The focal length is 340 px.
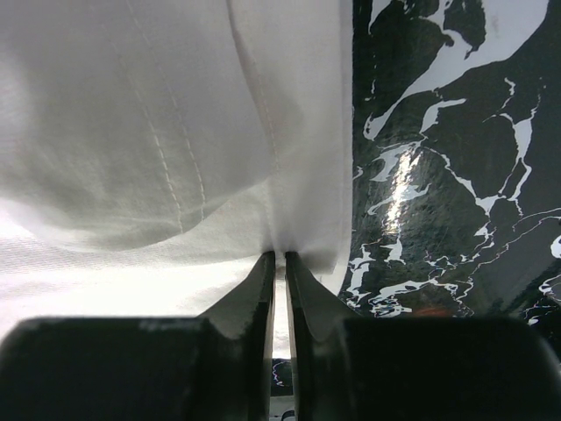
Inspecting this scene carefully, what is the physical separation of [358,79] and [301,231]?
0.200 ft

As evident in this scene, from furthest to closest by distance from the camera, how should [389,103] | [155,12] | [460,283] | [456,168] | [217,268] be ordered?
[460,283] → [217,268] → [456,168] → [389,103] → [155,12]

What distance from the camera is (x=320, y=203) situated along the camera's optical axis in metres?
0.119

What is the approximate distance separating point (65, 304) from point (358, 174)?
6.42 inches

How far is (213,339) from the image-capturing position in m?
0.040

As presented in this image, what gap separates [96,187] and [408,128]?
9.6cm

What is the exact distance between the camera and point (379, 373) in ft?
0.104

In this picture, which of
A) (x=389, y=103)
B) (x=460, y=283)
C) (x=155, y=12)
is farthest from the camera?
(x=460, y=283)

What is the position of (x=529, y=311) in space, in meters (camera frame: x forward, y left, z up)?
(0.219, -0.158, -0.063)

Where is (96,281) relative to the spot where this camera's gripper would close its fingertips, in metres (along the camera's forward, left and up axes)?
(0.008, 0.085, -0.012)

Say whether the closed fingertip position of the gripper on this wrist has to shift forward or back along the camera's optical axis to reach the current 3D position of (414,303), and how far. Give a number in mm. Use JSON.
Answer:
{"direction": "forward", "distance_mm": 50}

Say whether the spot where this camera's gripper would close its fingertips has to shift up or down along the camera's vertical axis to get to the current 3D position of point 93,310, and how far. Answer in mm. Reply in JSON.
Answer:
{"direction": "down", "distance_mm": 32}

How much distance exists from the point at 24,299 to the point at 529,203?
0.232 m

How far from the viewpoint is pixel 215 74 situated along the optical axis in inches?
3.26

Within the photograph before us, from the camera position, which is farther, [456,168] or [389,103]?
[456,168]

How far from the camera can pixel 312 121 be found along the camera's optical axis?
0.310 ft

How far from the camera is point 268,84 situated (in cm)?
8.6

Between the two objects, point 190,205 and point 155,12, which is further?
point 190,205

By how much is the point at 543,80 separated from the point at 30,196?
0.152 meters

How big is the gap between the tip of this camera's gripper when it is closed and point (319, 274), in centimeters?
2.0

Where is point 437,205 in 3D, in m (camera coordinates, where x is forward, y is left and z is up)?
(0.129, -0.058, 0.003)

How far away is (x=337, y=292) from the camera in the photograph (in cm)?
17.4

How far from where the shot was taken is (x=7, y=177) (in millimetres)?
100

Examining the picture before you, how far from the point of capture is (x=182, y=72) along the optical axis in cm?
8.2

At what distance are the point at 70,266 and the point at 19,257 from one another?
1.8cm

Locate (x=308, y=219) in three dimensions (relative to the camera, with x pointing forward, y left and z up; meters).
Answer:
(0.125, -0.009, -0.002)

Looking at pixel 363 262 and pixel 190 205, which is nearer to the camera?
pixel 190 205
